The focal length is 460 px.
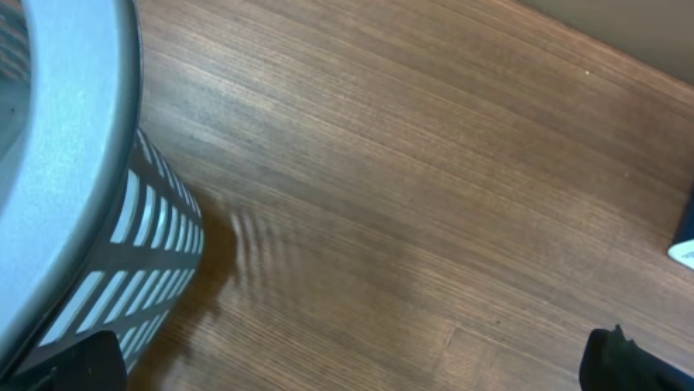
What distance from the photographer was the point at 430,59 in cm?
39.6

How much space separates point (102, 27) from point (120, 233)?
0.085m

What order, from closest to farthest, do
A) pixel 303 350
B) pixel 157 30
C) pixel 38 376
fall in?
pixel 38 376 < pixel 303 350 < pixel 157 30

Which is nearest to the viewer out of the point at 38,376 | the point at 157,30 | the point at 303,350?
the point at 38,376

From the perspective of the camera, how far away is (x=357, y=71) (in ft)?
1.284

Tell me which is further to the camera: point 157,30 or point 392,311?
point 157,30

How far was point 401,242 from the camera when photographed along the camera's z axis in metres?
0.367

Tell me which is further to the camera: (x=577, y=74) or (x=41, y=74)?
(x=577, y=74)

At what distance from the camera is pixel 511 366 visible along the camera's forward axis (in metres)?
0.352

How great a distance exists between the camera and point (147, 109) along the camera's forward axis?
37.8cm

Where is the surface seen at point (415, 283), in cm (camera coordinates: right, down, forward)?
(5.4, 6.9, 36.1)

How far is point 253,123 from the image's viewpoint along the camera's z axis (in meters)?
0.380

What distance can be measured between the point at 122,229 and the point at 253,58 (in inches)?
10.55

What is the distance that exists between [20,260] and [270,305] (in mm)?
285

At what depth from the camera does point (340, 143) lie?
0.380 m

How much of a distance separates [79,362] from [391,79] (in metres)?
0.346

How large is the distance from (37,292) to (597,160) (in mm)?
409

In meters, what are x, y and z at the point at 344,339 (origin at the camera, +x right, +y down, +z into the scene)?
(-0.001, 0.111, 0.352)

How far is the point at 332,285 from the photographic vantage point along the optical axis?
1.177 ft

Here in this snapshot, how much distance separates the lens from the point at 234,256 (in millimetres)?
360

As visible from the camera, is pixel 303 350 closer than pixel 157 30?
Yes

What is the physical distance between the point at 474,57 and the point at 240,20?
0.206 m

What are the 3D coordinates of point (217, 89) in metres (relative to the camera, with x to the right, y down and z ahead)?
(-0.108, -0.088, 0.384)
